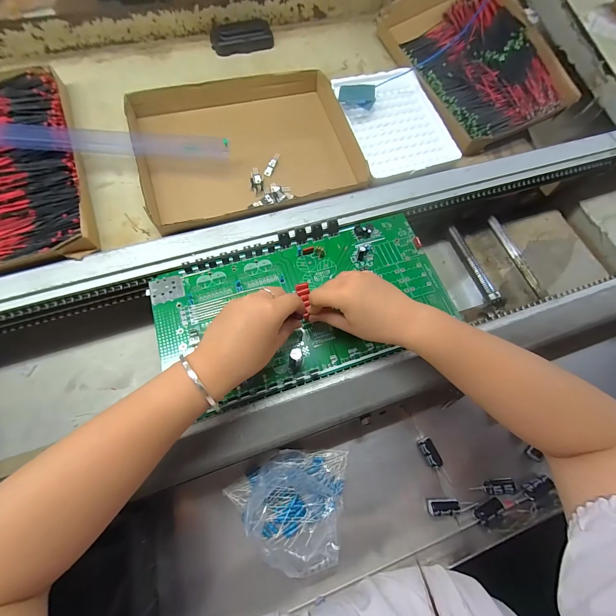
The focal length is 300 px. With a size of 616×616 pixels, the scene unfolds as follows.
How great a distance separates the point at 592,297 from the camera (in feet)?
1.27

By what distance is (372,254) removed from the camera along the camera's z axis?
40.7cm

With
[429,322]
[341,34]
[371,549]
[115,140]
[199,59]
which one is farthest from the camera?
[341,34]

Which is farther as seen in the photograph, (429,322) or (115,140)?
(115,140)

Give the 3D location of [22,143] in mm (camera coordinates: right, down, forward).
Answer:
(-383, -221, 398)

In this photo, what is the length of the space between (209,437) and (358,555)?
223 mm

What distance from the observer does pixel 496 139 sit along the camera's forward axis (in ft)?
1.57

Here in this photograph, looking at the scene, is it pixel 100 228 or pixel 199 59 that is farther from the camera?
pixel 199 59

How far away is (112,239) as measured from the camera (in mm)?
404

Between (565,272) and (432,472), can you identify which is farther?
(565,272)

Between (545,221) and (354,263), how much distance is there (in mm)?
451

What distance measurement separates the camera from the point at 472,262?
491mm

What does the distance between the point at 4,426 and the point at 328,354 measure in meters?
0.45

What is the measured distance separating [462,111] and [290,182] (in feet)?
1.03

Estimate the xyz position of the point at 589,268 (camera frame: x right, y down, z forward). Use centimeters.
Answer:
(50.2, -7.0, 52.8)

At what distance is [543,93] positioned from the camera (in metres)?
0.51

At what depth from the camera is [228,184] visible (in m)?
0.43

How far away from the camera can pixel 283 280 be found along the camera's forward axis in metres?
0.38

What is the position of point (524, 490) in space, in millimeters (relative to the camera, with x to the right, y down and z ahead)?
(252, 212, 344)

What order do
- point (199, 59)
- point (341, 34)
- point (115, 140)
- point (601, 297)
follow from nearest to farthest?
1. point (601, 297)
2. point (115, 140)
3. point (199, 59)
4. point (341, 34)

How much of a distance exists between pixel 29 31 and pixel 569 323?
34.97 inches

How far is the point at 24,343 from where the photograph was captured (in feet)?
1.43

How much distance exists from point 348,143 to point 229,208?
0.746 ft
